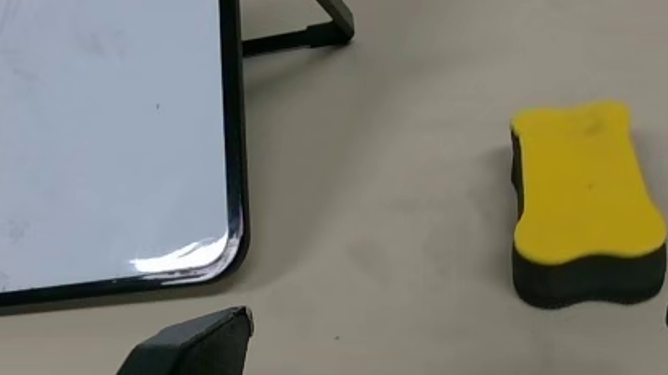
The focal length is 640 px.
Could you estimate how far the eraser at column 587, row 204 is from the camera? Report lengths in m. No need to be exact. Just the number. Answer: 0.16
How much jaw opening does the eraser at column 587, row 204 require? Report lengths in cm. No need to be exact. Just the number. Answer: 3
